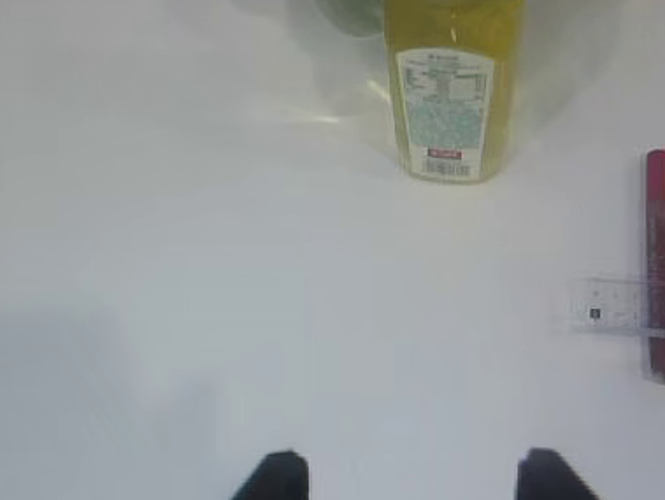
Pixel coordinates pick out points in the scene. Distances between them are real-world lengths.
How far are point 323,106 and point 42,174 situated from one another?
168mm

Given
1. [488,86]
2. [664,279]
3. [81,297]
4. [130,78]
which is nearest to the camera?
[488,86]

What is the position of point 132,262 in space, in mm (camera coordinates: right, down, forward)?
(-111, 7, 490)

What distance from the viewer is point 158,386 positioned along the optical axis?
46.0cm

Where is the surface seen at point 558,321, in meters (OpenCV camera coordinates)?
(0.119, 0.038, 0.444)

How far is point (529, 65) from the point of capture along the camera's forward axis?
1.664 ft

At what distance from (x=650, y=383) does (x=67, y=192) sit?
0.339m

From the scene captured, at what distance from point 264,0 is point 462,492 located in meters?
0.320

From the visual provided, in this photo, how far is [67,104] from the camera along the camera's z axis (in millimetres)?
536

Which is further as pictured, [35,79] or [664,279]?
[35,79]

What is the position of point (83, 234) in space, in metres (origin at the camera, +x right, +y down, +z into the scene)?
(-0.140, -0.009, 0.501)

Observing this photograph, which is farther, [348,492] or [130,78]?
[130,78]

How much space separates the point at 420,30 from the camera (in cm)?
36.5

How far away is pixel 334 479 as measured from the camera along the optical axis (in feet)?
1.407

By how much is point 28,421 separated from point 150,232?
0.390 feet

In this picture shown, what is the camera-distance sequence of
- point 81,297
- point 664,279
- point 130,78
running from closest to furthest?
1. point 664,279
2. point 81,297
3. point 130,78

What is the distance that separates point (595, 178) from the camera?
0.474 meters

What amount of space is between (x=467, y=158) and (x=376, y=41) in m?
0.114

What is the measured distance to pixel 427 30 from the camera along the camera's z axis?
0.363 metres

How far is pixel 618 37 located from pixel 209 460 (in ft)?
1.098

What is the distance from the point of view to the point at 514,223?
1.540 ft

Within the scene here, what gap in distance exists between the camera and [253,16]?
0.544m

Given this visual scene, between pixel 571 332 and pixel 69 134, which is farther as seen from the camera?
pixel 69 134
